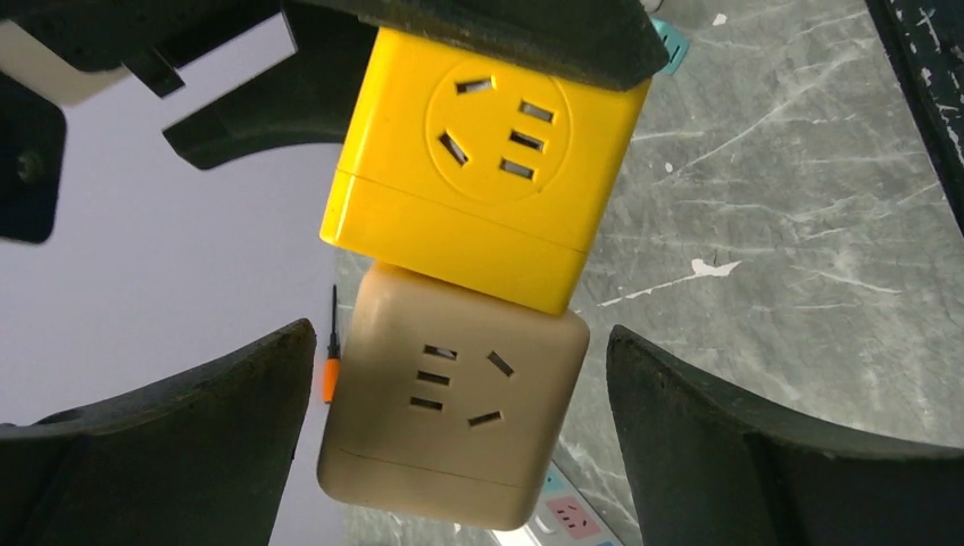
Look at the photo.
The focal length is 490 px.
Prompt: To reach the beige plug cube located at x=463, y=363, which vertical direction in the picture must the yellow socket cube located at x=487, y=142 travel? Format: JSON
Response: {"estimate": "down"}

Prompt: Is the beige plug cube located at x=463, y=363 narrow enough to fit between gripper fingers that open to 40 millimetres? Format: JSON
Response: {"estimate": false}

